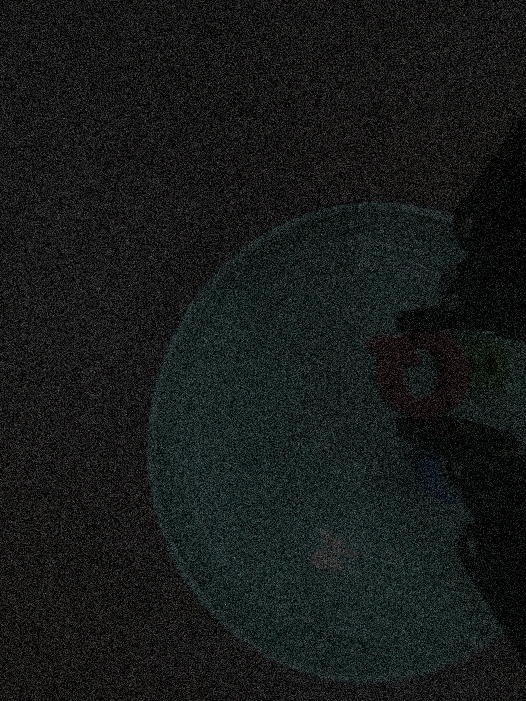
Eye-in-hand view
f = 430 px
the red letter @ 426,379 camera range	8.1 inches.
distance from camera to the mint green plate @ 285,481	7.5 inches.
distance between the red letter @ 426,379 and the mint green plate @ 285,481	3.3 inches.
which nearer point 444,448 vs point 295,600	Point 444,448.
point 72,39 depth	7.2 inches.
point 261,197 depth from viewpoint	7.7 inches.
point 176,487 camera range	6.7 inches.
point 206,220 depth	7.5 inches.
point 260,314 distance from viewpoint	7.4 inches.
